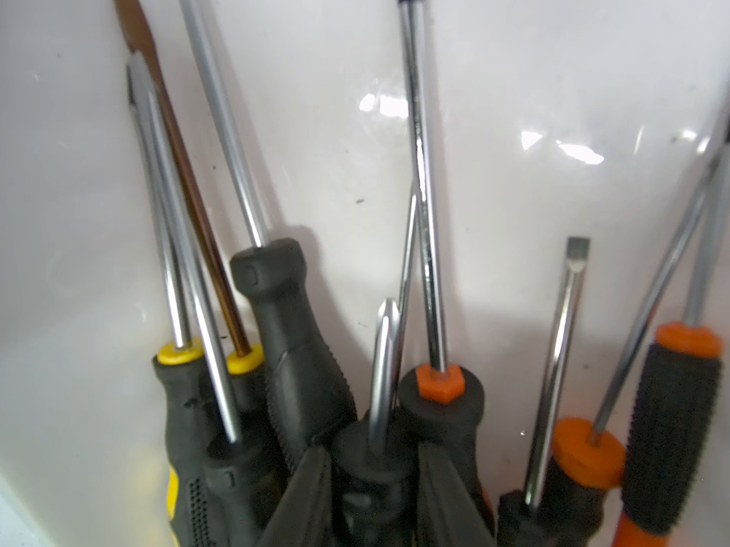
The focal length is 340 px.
**Question:** Less than 0.2m between the lens and the black-handled screwdriver @ (385, 363)? Write 1 for yes and 0 for no.
**Answer:** 1

**Question:** Depth to the spot at (471, 452), please. Answer in m. Just the number.
**Answer:** 0.097

**Question:** Let me know the depth of the spot at (326, 279). Answer in m. Just the number.
**Answer:** 0.109

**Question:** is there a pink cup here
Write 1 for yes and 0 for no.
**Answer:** 0

